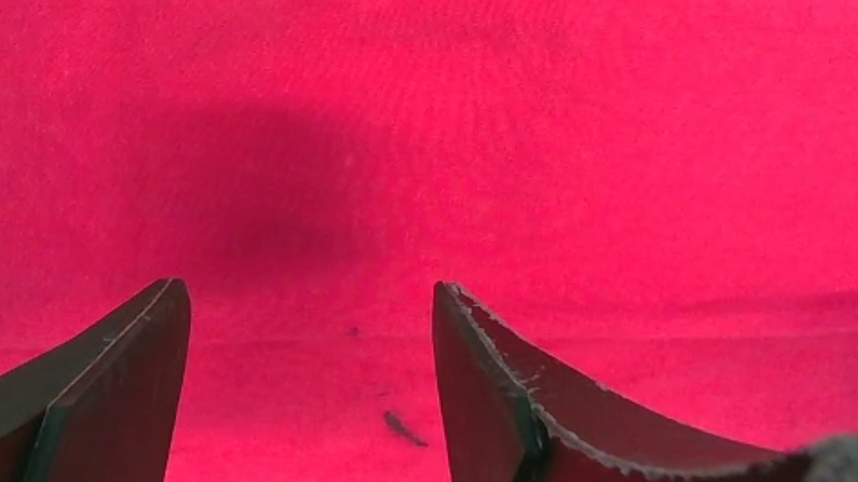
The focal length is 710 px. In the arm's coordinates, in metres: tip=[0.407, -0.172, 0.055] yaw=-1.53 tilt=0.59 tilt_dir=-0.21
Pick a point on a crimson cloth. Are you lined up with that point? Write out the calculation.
Crimson cloth: pixel (75, 64)
Going straight down, the gripper lands at: (289, 235)
Gap right in the image ~ -0.049 m
Gap up in the image ~ 0.045 m
Image right, in the arm's axes = (cos(yaw), sin(yaw)) = (cos(-1.53), sin(-1.53)) = (0.041, -0.999)
Image up, in the arm's axes = (-sin(yaw), cos(yaw)) = (0.999, 0.041)
Move = gap right * image right + gap up * image up = -0.049 * (0.041, -0.999) + 0.045 * (0.999, 0.041) = (0.043, 0.051) m
Goal = tip + move = (0.407, -0.172) + (0.043, 0.051) = (0.450, -0.121) m
Length of the move = sqrt(0.043**2 + 0.051**2) = 0.067 m
Lined up (within 0.02 m)? 0.067 >= 0.02, so no
